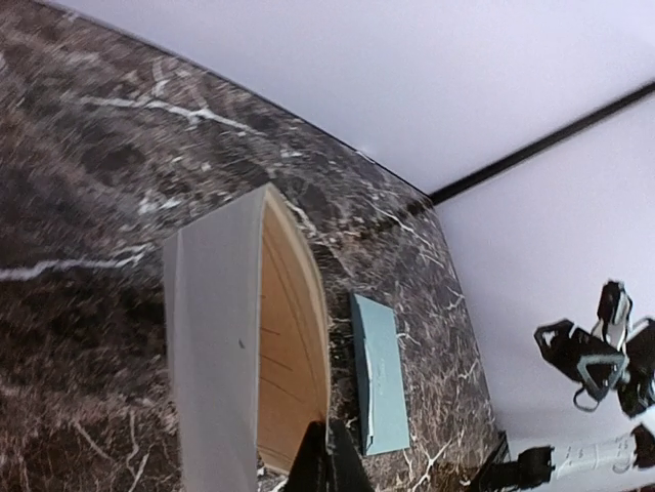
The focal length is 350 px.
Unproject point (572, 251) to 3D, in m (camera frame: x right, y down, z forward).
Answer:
(0.668, 0.011, 0.760)

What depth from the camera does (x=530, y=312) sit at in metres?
0.814

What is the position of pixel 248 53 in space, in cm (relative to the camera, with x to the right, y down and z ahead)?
(-10.4, -28.3, 45.5)

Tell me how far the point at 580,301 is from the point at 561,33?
64.1cm

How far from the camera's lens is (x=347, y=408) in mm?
385

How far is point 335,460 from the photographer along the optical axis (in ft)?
0.229

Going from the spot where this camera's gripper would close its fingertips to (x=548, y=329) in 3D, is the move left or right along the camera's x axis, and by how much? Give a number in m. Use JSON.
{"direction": "right", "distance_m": 0.297}

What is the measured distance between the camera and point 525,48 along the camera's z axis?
1.706 feet

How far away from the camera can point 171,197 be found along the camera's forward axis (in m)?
0.317

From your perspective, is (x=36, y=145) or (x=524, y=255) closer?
(x=36, y=145)

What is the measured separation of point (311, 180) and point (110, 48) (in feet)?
1.101

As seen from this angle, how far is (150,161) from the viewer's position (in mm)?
311

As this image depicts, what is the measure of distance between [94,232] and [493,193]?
0.987 m

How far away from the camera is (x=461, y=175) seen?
0.960m

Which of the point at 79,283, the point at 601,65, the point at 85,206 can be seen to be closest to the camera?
the point at 79,283

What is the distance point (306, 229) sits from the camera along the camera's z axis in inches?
18.21

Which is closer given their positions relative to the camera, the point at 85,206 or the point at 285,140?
the point at 85,206

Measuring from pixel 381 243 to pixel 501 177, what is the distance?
0.563m

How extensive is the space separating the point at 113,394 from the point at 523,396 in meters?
0.950

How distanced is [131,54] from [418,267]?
2.045 ft

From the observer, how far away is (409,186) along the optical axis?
876mm

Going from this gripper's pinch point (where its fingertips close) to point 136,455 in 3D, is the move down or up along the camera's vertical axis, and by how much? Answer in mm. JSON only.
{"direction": "down", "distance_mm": 95}

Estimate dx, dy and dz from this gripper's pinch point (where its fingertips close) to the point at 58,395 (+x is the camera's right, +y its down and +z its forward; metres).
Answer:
(-0.177, 0.045, 0.084)

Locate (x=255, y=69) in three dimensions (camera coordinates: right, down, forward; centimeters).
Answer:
(-9.8, -27.2, 48.6)

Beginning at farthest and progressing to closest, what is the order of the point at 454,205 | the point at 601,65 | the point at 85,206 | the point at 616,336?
the point at 454,205, the point at 601,65, the point at 616,336, the point at 85,206

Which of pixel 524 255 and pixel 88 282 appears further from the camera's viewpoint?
pixel 524 255

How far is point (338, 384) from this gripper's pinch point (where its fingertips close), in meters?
0.317
